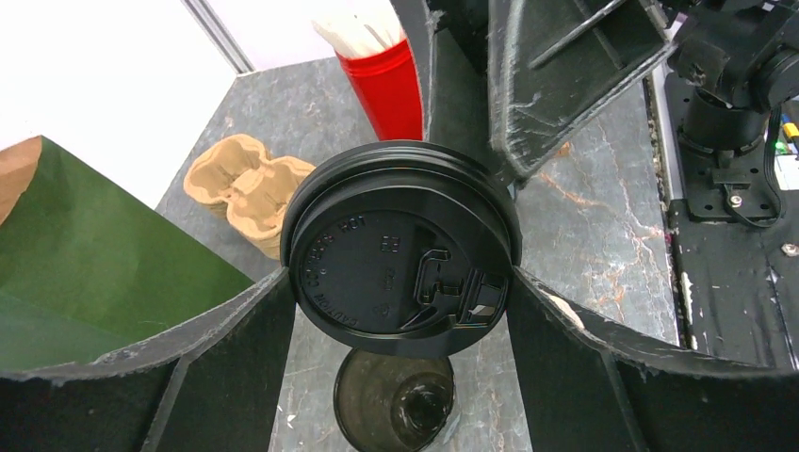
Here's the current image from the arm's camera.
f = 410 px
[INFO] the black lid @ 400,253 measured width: 7.8 cm
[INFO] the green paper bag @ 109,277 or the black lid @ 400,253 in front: the black lid
